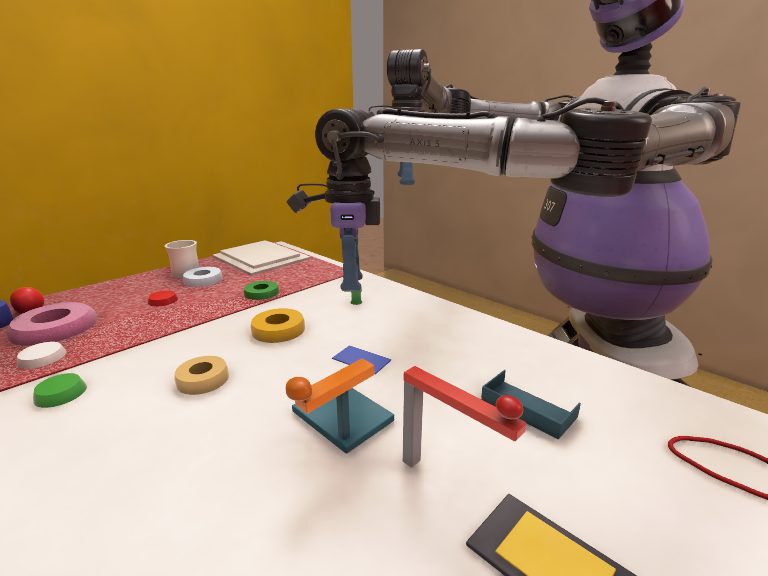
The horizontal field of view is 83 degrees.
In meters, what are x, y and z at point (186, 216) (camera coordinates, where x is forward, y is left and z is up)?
(1.943, 0.890, 0.322)

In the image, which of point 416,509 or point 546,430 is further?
point 546,430

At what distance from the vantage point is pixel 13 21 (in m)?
1.389

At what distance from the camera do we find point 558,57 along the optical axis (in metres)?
2.052

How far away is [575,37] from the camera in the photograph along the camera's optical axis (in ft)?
6.492

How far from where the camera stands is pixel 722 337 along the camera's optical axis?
189.7cm

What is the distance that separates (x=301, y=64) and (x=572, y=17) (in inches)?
50.67

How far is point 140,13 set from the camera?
1622 millimetres

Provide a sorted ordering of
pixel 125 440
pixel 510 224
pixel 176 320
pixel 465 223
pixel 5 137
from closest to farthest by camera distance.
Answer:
1. pixel 125 440
2. pixel 176 320
3. pixel 5 137
4. pixel 510 224
5. pixel 465 223

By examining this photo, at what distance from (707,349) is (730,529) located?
1.863 m

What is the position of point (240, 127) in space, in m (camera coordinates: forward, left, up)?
(2.010, 0.669, 0.748)

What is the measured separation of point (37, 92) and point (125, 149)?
0.307 meters

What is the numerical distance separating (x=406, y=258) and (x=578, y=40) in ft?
5.410

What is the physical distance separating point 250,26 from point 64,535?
2.064 metres

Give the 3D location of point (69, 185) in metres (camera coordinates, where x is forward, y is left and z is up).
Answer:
(1.608, 1.173, 0.382)

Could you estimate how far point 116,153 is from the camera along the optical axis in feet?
5.536

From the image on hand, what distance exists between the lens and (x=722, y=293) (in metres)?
1.853

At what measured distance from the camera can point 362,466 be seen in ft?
1.731

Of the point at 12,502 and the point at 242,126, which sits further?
the point at 242,126

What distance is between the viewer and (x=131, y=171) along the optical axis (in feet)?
5.710

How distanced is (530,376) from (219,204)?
1760 millimetres

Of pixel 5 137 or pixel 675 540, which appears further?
pixel 5 137

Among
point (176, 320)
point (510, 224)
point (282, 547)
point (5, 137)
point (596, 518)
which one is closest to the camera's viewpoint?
point (282, 547)
